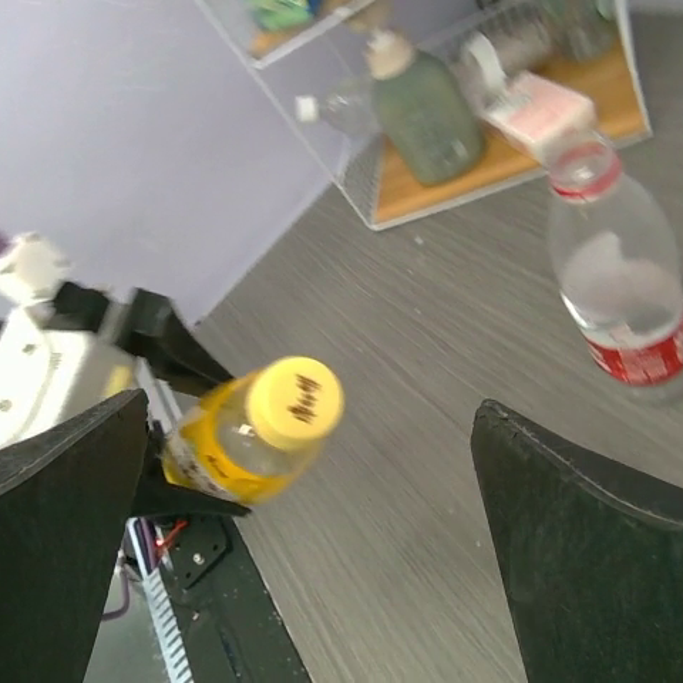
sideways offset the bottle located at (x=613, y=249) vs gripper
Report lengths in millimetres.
154 to the right

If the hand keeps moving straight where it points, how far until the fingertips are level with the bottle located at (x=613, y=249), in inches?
5.3

